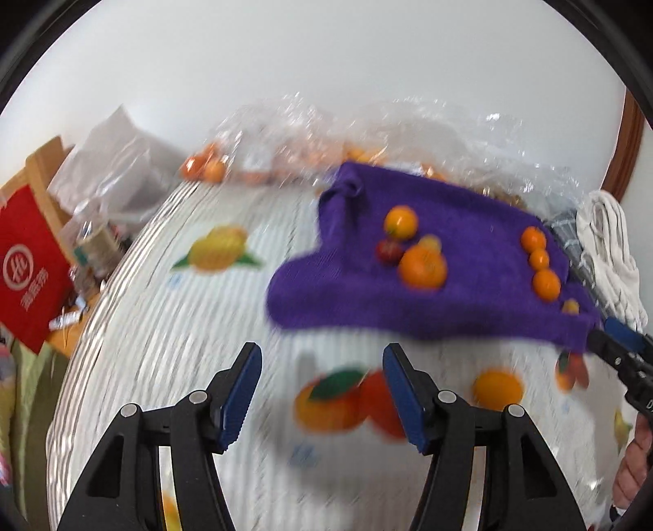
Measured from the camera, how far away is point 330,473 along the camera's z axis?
0.370 ft

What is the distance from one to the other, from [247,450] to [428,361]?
0.136m

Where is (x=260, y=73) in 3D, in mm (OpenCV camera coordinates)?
(-99, -337, 289)

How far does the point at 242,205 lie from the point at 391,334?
0.693ft

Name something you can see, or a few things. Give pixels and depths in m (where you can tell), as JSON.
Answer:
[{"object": "red box", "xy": [28, 264]}, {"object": "purple cloth", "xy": [469, 286], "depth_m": 0.211}, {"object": "small red fruit", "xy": [387, 253], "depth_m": 0.206}]

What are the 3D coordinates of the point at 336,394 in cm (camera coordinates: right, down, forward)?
(0.8, 6.9, 14.7)

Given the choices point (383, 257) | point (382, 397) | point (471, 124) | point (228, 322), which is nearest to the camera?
point (382, 397)

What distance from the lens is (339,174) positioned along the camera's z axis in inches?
10.36

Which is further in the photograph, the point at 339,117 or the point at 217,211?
the point at 339,117

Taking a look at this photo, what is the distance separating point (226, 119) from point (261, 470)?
373 mm

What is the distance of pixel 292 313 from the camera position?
0.554 ft

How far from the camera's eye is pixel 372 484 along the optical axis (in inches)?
4.27

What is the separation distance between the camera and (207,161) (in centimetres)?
28.8

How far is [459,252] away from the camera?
24.2 centimetres

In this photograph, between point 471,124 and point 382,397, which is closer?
point 382,397

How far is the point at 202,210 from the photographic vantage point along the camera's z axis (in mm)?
259

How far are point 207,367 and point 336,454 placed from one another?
0.098 metres

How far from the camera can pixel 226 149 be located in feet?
0.880
